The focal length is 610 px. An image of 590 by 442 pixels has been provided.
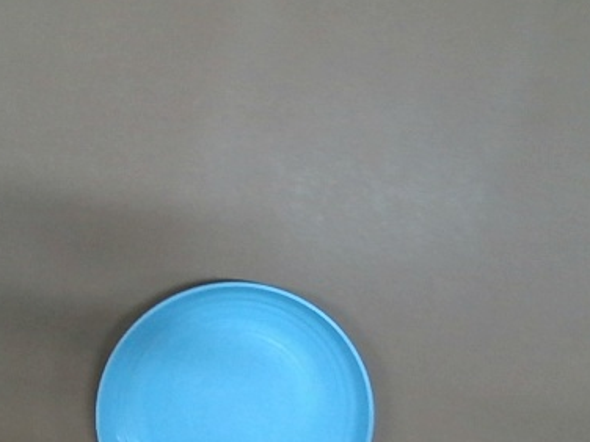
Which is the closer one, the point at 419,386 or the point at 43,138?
the point at 43,138

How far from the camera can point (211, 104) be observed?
1.426ft

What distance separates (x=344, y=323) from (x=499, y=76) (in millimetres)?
210

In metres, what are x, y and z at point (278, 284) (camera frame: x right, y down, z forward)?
(-0.012, 0.047, 0.442)

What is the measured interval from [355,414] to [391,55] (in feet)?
0.851

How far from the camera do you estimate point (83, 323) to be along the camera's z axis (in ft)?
1.408

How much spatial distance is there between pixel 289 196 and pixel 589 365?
26.5cm

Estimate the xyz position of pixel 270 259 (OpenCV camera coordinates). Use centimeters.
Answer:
(-1.8, 2.8, 44.1)

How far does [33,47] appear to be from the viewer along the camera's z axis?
421 mm

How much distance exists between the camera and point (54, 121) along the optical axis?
0.424 metres

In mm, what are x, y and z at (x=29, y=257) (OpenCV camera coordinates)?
(-191, 26, 424)

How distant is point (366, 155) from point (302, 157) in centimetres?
4.6

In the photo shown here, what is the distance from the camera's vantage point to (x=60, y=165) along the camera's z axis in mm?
425

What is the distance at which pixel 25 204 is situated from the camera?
42.3 centimetres

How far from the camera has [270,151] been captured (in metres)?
0.440

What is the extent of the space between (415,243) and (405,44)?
0.141m

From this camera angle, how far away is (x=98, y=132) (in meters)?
0.427

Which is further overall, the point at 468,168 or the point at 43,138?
the point at 468,168

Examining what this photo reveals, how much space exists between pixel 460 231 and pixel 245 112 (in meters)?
0.179

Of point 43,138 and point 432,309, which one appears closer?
point 43,138

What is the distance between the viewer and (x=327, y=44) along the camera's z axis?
0.442 metres
